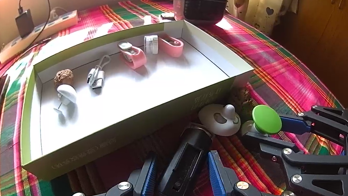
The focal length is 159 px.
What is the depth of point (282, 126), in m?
0.144
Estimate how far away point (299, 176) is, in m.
0.079
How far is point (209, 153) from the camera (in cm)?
11.3
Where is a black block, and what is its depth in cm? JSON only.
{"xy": [184, 166], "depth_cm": 10.7}
